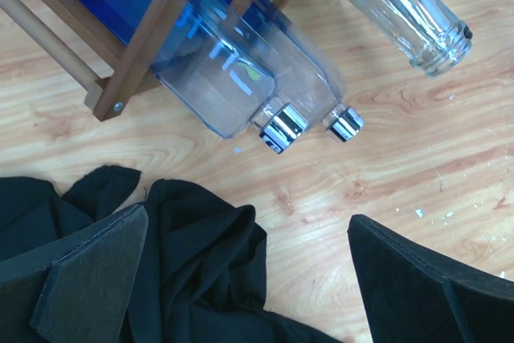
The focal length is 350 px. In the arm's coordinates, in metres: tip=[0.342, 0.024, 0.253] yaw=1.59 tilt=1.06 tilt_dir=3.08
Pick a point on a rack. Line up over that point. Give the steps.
Rack: at (72, 13)
Spot straight below the gripper: (221, 226)
Gap right in the picture ≈ -0.107 m
Gap up in the picture ≈ 0.132 m
Picture right, in the arm's axes = (cos(yaw), sin(yaw)) = (cos(1.59), sin(1.59)) = (-0.019, 1.000)
Picture up, in the arm's axes = (-sin(yaw), cos(yaw)) = (-1.000, -0.019)
Move = gap right × picture right + gap up × picture up = -0.107 × (-0.019, 1.000) + 0.132 × (-1.000, -0.019) = (-0.130, -0.110) m
New position = tip + move = (0.342, 0.024) + (-0.130, -0.110) = (0.212, -0.086) m
Length of the move = √((-0.130)² + (-0.110)²) = 0.170 m
Lined up to begin with (within 0.02 m)? 0.170 ≥ 0.02, so no
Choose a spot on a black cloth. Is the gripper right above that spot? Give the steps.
Black cloth: at (196, 320)
Spot straight below the gripper: (221, 226)
Gap right in the picture ≈ -0.020 m
Gap up in the picture ≈ -0.083 m
Picture right, in the arm's axes = (cos(yaw), sin(yaw)) = (cos(1.59), sin(1.59)) = (-0.019, 1.000)
Picture up, in the arm's axes = (-sin(yaw), cos(yaw)) = (-1.000, -0.019)
Move = gap right × picture right + gap up × picture up = -0.020 × (-0.019, 1.000) + (-0.083) × (-1.000, -0.019) = (0.083, -0.018) m
New position = tip + move = (0.342, 0.024) + (0.083, -0.018) = (0.425, 0.006) m
Length of the move = √(0.083² + (-0.018)²) = 0.085 m
Lined up (within 0.02 m)? 0.085 ≥ 0.02, so no
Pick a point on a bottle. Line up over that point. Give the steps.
Bottle: at (242, 72)
Spot straight below the gripper: (221, 226)
Gap right in the picture ≈ 0.005 m
Gap up in the picture ≈ 0.096 m
Picture right, in the arm's axes = (cos(yaw), sin(yaw)) = (cos(1.59), sin(1.59)) = (-0.019, 1.000)
Picture up, in the arm's axes = (-sin(yaw), cos(yaw)) = (-1.000, -0.019)
Move = gap right × picture right + gap up × picture up = 0.005 × (-0.019, 1.000) + 0.096 × (-1.000, -0.019) = (-0.096, 0.003) m
New position = tip + move = (0.342, 0.024) + (-0.096, 0.003) = (0.246, 0.027) m
Length of the move = √((-0.096)² + 0.003²) = 0.096 m
Lined up to begin with (within 0.02 m)? 0.096 ≥ 0.02, so no
